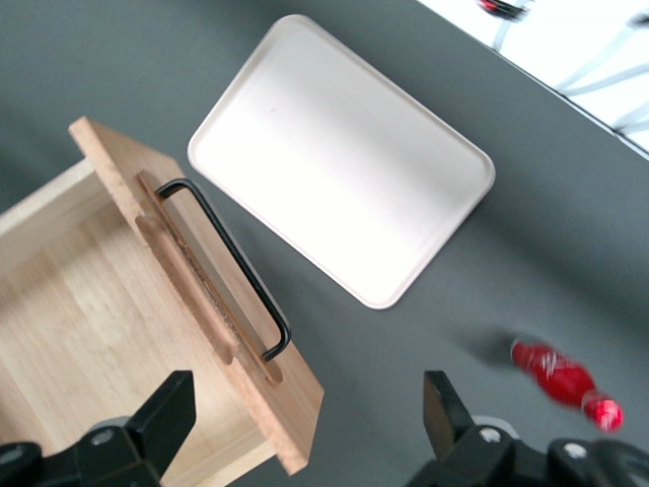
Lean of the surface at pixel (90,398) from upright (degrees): 88°
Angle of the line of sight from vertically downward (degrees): 5°
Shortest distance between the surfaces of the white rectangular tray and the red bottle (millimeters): 163 millimetres
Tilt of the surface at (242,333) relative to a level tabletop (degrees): 88°
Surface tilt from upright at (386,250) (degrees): 90°
